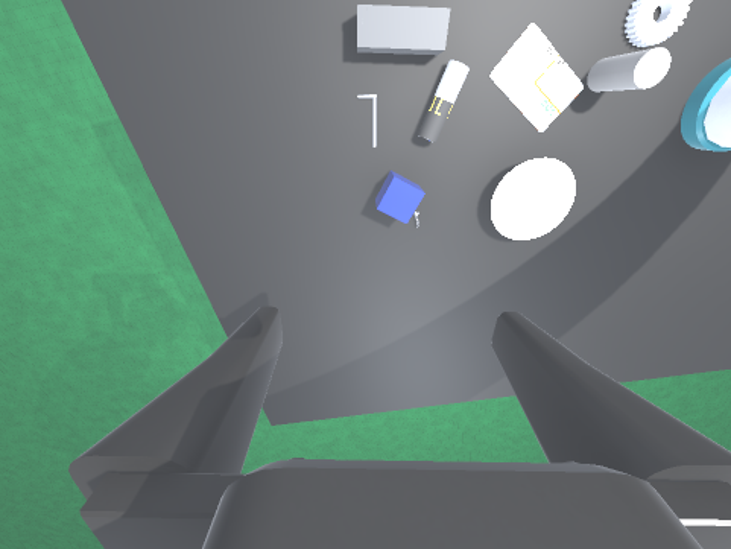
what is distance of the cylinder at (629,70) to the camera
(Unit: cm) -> Around 26.5cm.
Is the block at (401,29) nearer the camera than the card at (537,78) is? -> Yes.
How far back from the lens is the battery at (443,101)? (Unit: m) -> Around 0.301m.
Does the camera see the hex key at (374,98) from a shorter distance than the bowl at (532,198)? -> Yes.
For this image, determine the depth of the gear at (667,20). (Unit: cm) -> Around 28.4cm.
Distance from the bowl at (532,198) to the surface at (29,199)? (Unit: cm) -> Around 168.0cm.
